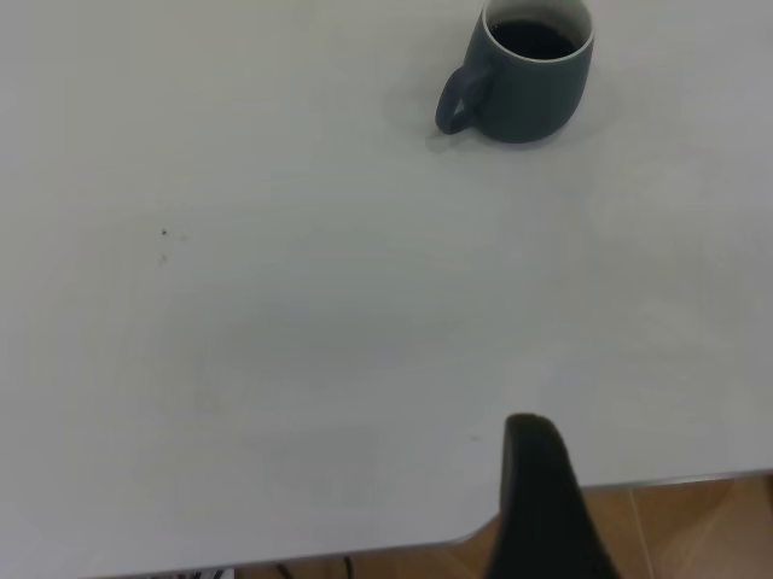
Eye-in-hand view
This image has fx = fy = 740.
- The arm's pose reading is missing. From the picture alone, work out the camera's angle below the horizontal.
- 64 degrees
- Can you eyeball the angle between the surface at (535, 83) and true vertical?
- 1 degree
